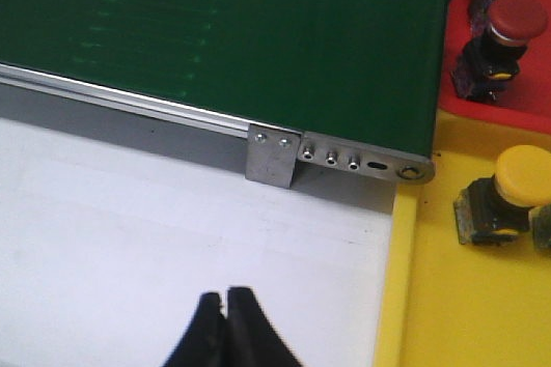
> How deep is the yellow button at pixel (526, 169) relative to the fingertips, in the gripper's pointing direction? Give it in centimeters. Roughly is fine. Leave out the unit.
18
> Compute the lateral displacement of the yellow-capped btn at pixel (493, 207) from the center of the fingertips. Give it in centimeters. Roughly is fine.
right 16
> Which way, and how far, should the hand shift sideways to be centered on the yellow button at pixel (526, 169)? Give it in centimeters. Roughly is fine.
right 17
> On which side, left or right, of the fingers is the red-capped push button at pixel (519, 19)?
right
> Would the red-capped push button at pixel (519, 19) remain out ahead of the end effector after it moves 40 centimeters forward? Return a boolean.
False
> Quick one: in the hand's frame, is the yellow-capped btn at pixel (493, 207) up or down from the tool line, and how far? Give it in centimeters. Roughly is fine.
down 5
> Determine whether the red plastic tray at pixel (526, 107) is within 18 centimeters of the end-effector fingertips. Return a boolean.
False
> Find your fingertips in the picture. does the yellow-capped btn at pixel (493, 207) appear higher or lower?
Higher
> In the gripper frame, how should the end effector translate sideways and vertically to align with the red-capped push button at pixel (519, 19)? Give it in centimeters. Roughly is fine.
right 19 / up 6
